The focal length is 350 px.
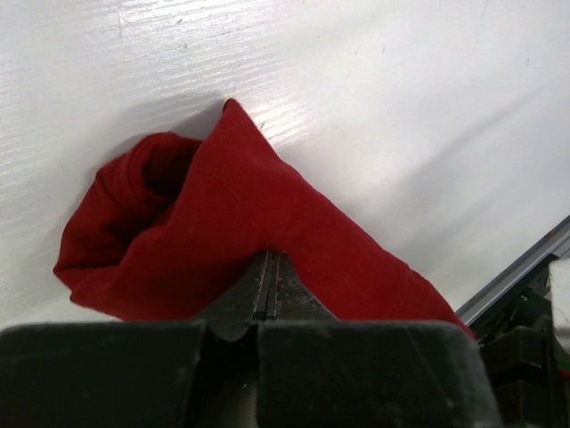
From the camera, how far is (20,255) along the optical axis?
13.5 centimetres

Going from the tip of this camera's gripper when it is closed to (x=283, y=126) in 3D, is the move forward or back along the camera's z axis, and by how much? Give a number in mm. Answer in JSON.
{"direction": "forward", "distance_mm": 29}

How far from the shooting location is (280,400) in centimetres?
3.0

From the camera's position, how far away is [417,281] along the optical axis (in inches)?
8.24

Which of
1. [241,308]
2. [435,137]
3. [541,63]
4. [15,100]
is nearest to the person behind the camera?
[241,308]

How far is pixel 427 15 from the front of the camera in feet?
0.664

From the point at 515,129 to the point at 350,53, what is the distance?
8.26 inches

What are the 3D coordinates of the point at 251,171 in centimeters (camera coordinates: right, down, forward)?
(-1.5, -1.9, 14.2)

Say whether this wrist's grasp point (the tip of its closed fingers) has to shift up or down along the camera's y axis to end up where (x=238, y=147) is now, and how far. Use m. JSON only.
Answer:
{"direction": "up", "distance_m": 0.045}

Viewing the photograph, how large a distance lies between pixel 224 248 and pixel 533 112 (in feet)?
1.057

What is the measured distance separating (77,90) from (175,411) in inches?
5.18

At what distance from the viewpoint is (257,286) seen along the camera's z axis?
3.96 inches

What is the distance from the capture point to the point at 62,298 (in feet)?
0.491

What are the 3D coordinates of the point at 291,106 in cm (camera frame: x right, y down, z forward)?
(0.2, -5.7, 17.6)

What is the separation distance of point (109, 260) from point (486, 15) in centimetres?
27.2

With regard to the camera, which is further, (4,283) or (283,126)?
(283,126)

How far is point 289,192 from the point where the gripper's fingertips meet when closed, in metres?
0.029

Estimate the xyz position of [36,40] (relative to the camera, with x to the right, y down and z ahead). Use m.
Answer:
(-0.083, -0.059, 0.114)

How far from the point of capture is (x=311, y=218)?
6.42 inches

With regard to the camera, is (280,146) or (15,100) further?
(280,146)

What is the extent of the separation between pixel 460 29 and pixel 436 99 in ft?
0.143

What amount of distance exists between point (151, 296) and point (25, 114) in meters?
0.078

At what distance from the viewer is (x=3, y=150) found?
12.0cm

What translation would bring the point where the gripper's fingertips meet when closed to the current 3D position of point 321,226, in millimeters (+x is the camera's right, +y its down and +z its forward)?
(22, -12, 18)

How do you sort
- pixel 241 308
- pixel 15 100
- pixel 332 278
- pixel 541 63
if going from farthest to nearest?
pixel 541 63 → pixel 332 278 → pixel 15 100 → pixel 241 308

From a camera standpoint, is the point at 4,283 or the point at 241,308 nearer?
the point at 241,308

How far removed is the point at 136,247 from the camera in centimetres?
12.8
